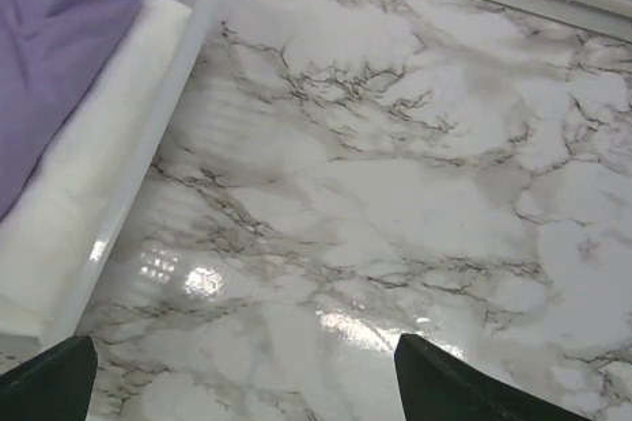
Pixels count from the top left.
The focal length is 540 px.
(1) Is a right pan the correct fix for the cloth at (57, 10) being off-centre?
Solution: no
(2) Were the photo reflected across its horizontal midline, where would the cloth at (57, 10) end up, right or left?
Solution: left
